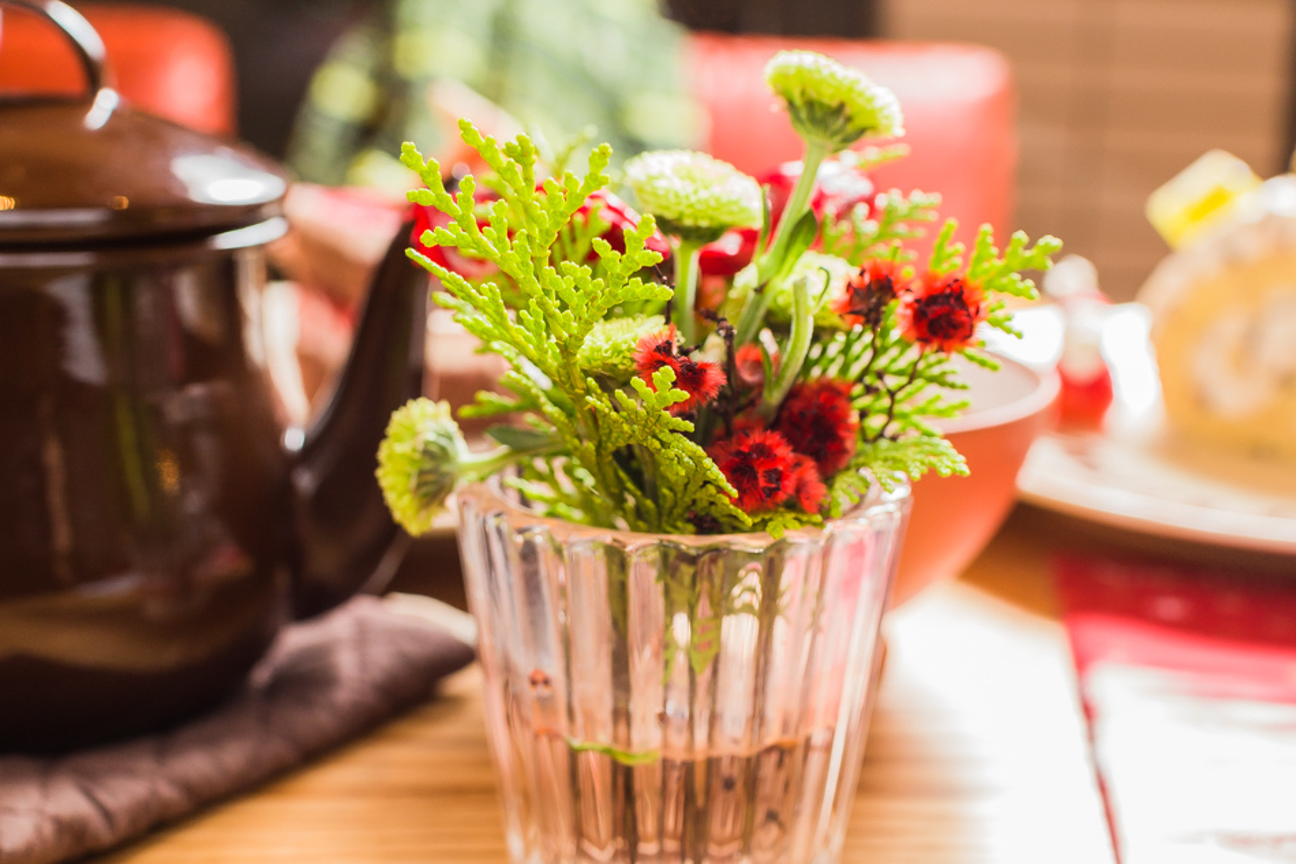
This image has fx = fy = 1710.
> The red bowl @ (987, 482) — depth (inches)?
The camera is 16.3 in from the red bowl @ (987, 482).
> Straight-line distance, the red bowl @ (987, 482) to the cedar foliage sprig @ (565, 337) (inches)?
About 6.0 in apart.
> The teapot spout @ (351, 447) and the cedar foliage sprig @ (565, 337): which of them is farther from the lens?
The teapot spout sits farther back.
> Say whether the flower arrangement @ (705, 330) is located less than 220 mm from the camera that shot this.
No.
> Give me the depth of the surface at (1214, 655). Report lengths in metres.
I'd say 0.465 m.
